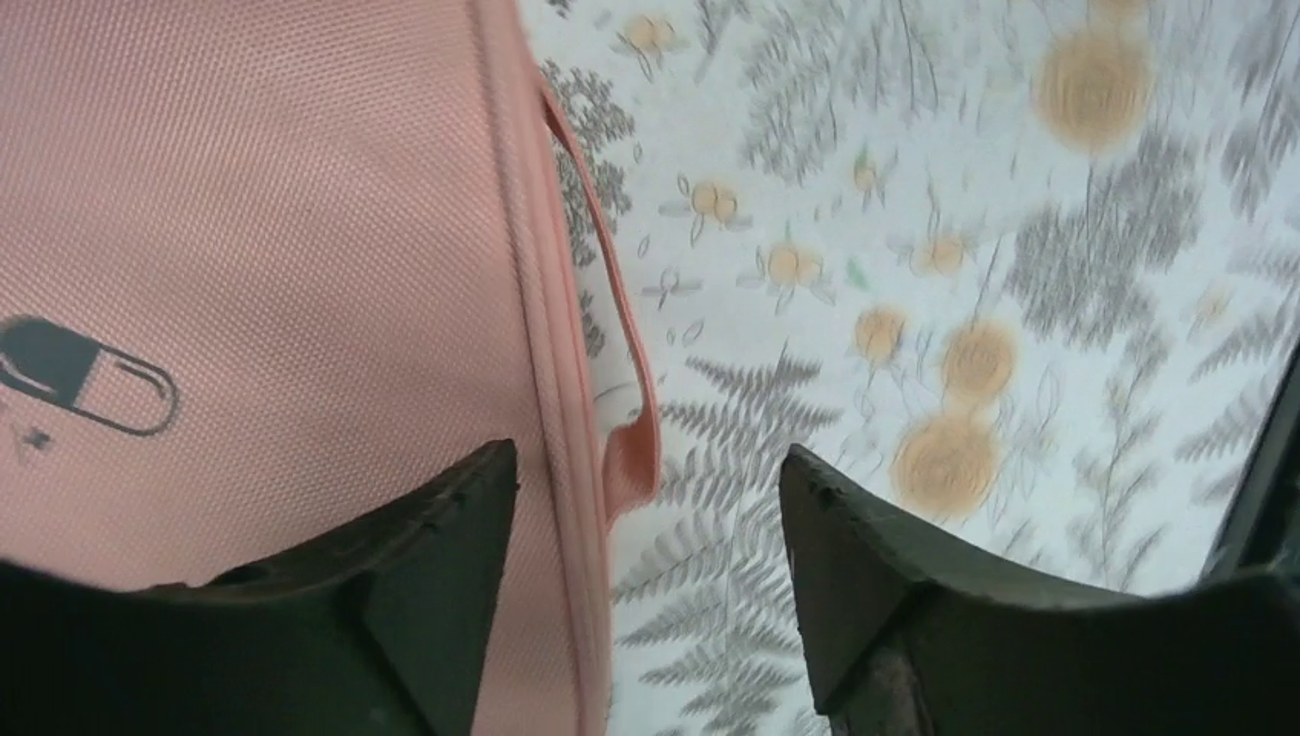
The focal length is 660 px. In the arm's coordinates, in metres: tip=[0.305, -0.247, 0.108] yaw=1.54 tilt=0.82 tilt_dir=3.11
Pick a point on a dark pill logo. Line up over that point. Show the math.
Dark pill logo: pixel (60, 367)
Where the gripper would land: (646, 411)
Gap right in the image ~ -0.129 m
Gap up in the image ~ 0.021 m
Image right, in the arm's axes = (cos(yaw), sin(yaw)) = (cos(1.54), sin(1.54)) = (0.031, 1.000)
Image up, in the arm's axes = (-sin(yaw), cos(yaw)) = (-1.000, 0.031)
Move = gap right * image right + gap up * image up = -0.129 * (0.031, 1.000) + 0.021 * (-1.000, 0.031) = (-0.025, -0.128) m
Target = tip + move = (0.305, -0.247) + (-0.025, -0.128) = (0.280, -0.375) m
Distance to move = sqrt((-0.025)**2 + (-0.128)**2) = 0.130 m
Lined up before the move (within 0.02 m)? 0.130 >= 0.02, so no
